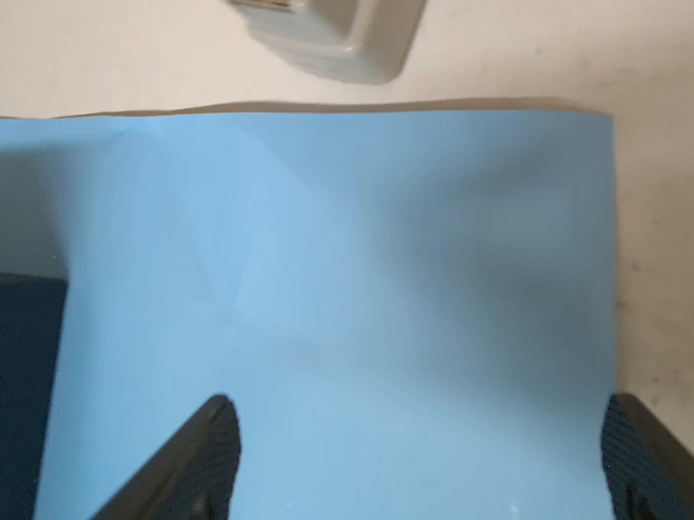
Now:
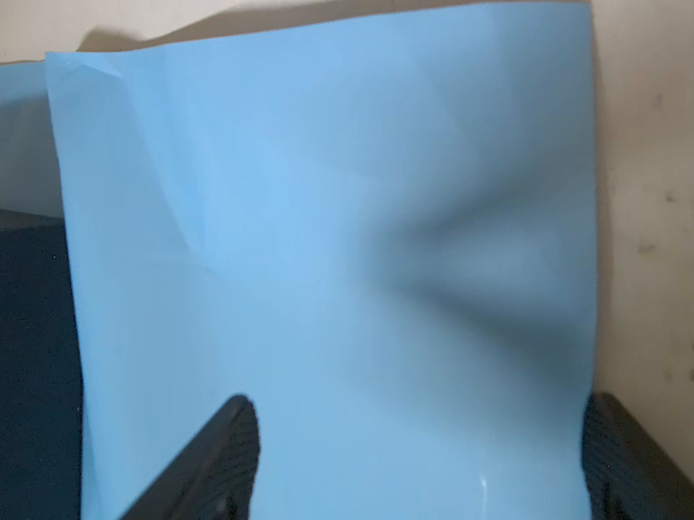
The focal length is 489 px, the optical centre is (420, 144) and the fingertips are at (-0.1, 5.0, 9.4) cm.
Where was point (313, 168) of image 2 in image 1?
[342, 232]
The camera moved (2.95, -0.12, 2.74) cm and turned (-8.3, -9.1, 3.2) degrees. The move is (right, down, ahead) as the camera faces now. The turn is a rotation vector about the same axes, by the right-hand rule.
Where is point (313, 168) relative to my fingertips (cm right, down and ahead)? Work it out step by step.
Match in image 1: (342, 232)
Lens distortion: small
Corrected for the turn = (342, 232) rotated by (8.3, 9.1, -3.2) degrees = (424, 161)
Parallax in x = 424 - 313 = 111 px
Pixels from centre = 424 - 420 = 4 px
Depth = (focal length * move right - pixels from centre * move ahead) / parallax = (489 * 2.95 - 4 * 2.74) / 111 = (1442.55 - 10.96) / 111 = 1431.59 / 111 = 12.9 cm
Right of the camera = (x - centre x) * depth / focal length = (313 - 420) * 12.9 / 489 = -2.8 cm
Down from the camera = (y - centre y) * depth / focal length = (168 - 144) * 12.9 / 489 = 0.6 cm
From the fingertips = (right, down, depth) - fingertips = (-2.8, 0.6, 12.9) - (-0.1, 5.0, 9.4) = (-2.7, -4.4, 3.5) cm
Between the fingers? no
